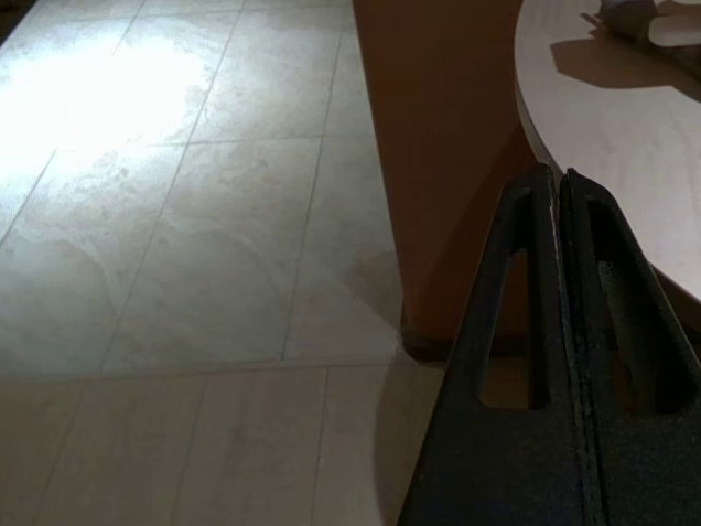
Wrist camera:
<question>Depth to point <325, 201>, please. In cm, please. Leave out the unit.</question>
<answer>157.3</answer>
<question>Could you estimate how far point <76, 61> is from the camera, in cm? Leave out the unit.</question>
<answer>212.8</answer>
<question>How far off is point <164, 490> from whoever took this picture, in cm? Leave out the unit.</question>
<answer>119.2</answer>
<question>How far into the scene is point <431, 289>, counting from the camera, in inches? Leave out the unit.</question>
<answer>44.9</answer>
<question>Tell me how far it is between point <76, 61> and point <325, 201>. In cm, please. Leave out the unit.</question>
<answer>98.5</answer>
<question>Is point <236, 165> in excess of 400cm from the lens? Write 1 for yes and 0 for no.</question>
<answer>0</answer>
